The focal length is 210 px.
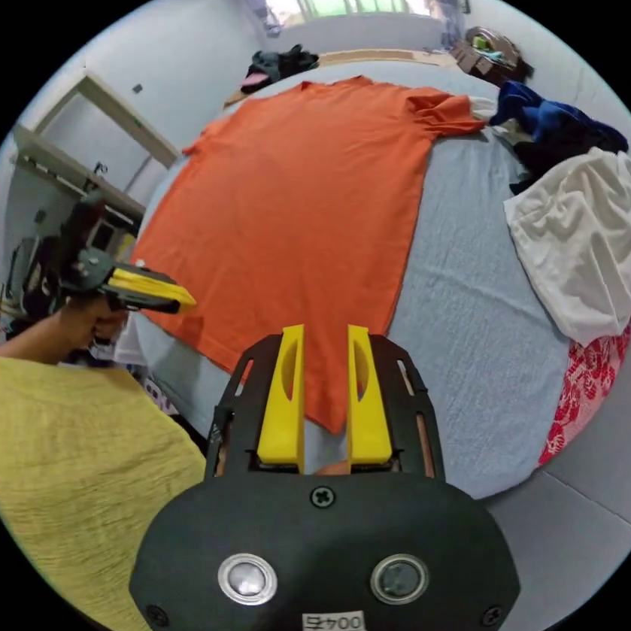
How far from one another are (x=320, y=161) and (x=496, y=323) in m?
0.47

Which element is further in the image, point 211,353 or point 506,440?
point 211,353

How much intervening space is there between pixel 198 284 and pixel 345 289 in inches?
12.29

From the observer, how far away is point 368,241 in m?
0.32

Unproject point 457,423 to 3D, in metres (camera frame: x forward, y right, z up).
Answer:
(0.221, 0.195, -0.144)

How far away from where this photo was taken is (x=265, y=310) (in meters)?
0.34

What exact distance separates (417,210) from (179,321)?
1.660 ft

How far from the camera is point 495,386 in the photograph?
0.710 feet

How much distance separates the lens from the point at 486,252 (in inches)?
10.38

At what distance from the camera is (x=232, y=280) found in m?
0.38

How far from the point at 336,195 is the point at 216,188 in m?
0.36

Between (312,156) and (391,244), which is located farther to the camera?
(312,156)

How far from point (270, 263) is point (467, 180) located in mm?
419

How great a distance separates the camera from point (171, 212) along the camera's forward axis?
54.3 centimetres

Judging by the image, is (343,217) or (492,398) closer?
(492,398)

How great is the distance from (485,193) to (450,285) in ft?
0.75

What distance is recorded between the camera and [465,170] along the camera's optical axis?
0.31 metres

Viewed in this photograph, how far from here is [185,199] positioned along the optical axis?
0.54m

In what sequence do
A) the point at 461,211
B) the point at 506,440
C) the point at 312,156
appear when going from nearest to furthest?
the point at 506,440 < the point at 461,211 < the point at 312,156

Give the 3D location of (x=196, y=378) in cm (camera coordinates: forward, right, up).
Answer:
(36.3, -23.4, -11.7)

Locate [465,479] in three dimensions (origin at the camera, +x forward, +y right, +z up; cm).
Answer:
(19.2, 21.6, -23.0)

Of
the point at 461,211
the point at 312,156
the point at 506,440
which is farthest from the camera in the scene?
the point at 312,156

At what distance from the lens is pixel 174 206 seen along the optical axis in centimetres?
55.0
